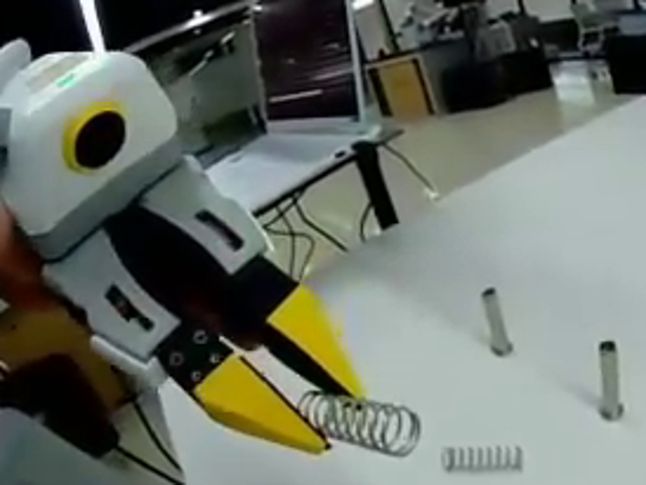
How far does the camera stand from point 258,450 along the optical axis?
382mm

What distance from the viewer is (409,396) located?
0.37 meters

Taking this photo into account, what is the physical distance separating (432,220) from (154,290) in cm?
52.6

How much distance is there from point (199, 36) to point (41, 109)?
6431 millimetres

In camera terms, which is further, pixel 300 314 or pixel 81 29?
pixel 81 29

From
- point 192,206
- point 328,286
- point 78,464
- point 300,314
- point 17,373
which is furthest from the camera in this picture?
point 17,373

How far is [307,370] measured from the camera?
18.0 cm

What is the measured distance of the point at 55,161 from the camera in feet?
0.51

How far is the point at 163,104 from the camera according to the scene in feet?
0.60

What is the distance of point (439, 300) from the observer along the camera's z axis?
0.48 m

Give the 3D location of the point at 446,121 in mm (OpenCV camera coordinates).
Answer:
(1208, -1244, 4822)

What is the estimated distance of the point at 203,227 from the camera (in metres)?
0.20

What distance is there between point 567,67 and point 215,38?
4.15 m

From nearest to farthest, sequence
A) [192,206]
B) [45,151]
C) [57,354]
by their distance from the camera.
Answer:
[45,151] < [192,206] < [57,354]

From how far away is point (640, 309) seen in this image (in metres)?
0.35

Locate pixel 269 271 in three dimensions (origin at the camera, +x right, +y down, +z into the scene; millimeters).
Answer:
(-20, 11, 190)

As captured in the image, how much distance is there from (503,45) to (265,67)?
4.91 metres

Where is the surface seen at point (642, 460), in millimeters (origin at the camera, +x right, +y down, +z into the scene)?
(186, 125, 229)

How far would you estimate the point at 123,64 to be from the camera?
16.2cm

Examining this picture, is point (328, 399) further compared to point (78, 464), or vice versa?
point (78, 464)

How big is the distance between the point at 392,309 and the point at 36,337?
1778mm

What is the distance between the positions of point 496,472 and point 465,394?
3.19 inches

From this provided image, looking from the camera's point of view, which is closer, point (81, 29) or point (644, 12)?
point (644, 12)
